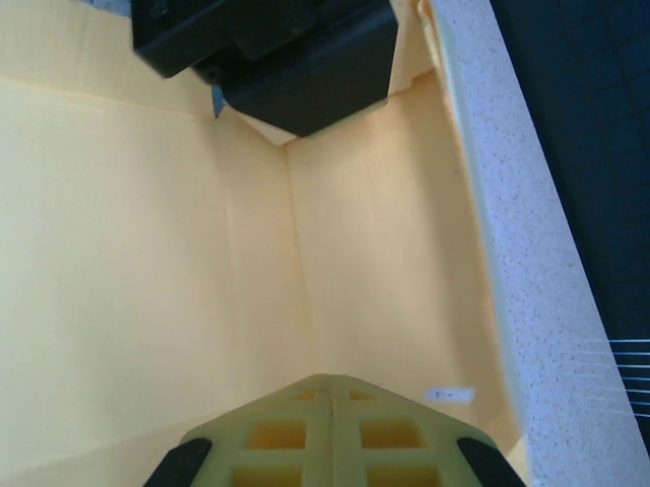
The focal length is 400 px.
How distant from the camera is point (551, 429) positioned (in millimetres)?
362

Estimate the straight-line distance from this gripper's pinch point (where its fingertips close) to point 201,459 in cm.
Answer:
4.0

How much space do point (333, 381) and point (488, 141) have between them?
0.360 meters

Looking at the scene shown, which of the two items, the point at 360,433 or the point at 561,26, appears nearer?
the point at 360,433

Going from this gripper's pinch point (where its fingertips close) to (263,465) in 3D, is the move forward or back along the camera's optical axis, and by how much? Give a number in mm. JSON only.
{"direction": "back", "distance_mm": 34}

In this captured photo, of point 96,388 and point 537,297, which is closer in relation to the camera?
point 96,388

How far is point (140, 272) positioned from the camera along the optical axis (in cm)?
16.1

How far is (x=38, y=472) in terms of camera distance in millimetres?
129

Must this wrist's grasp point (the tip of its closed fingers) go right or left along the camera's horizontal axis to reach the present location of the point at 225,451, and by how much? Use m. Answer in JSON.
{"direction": "left", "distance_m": 0.017}

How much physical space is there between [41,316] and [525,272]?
382 millimetres

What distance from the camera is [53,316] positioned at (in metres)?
0.138

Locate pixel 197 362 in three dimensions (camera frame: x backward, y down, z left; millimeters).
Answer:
(-167, 49, 54)

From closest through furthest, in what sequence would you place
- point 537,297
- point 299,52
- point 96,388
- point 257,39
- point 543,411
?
point 257,39 < point 299,52 < point 96,388 < point 543,411 < point 537,297

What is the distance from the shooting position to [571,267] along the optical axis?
461mm

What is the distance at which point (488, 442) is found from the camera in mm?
62

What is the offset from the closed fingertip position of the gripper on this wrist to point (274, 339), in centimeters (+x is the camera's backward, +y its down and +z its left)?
(-9.9, 1.0, 2.6)

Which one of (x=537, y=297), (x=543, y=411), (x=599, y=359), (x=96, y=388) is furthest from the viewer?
(x=599, y=359)

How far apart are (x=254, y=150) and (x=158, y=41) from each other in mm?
113

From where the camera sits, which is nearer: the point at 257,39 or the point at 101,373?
the point at 257,39

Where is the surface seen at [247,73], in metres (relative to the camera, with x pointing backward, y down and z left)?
(-0.128, -0.056, 0.026)

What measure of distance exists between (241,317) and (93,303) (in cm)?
6.1

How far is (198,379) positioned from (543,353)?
0.342 metres

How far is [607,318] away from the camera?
1.668ft

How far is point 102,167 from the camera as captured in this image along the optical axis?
160 mm

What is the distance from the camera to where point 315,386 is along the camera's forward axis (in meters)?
0.084

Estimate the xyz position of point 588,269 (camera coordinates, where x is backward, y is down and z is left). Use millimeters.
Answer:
(-503, 28, -334)

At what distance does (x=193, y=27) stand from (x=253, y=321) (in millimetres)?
128
